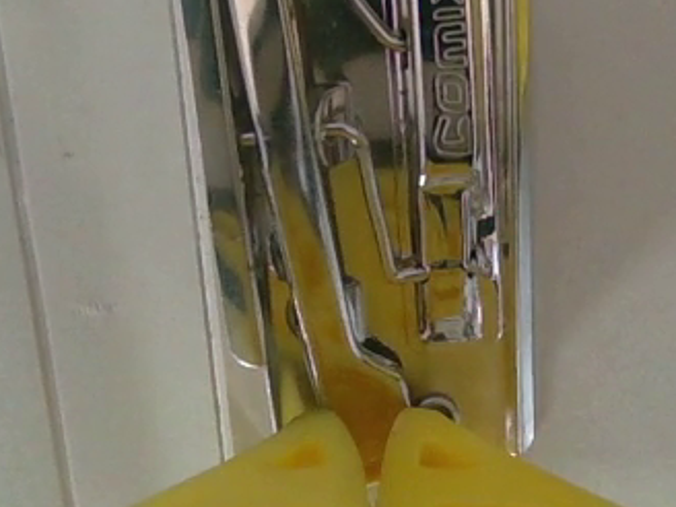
The estimated depth of the metal clip at [421, 81] from the camera is eighty-one millimetres.
The distance between the lens and pixel [118, 341] is ninety-five millimetres.
From the look of it, pixel [326, 95] is eighty-two millimetres from the camera.
